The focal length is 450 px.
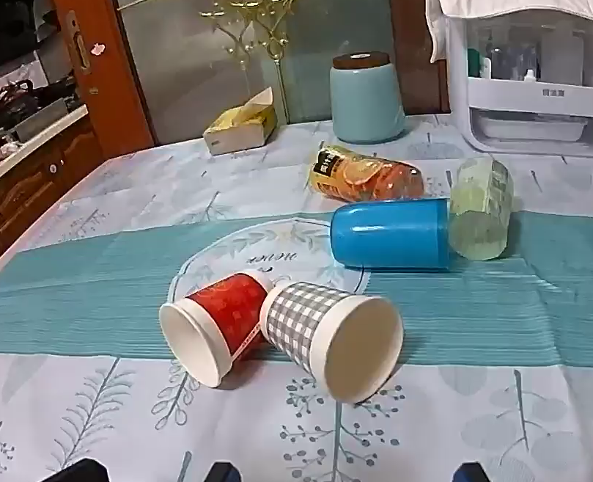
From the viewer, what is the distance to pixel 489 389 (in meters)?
0.275

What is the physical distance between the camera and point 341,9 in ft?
2.507

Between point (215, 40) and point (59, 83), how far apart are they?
1.518 m

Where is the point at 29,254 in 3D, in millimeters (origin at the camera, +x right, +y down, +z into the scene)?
(-433, -5, 643)

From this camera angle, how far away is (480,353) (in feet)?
0.994

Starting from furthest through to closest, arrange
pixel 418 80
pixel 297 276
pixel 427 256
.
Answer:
1. pixel 418 80
2. pixel 297 276
3. pixel 427 256

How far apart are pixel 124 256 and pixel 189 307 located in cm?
27.4

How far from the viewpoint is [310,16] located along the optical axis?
30.56 inches

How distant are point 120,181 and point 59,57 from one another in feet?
6.645

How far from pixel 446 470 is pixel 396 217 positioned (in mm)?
212

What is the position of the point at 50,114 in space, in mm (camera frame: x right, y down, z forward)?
(-1063, -608, 1707)

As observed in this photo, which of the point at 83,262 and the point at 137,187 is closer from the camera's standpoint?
the point at 83,262

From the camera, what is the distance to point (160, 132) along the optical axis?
94.4 cm

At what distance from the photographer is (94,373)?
37.0 centimetres

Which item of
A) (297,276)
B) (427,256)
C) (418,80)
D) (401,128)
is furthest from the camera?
(418,80)

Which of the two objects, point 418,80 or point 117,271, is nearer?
point 117,271

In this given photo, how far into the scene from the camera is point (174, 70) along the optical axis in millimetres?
871

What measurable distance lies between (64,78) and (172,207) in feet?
6.094

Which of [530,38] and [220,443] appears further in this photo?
[530,38]

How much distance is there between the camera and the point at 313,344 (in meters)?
0.271

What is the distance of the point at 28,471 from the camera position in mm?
288

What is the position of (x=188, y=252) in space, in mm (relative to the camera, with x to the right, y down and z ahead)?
(-125, 9, 510)

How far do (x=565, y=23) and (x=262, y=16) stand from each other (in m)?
0.525
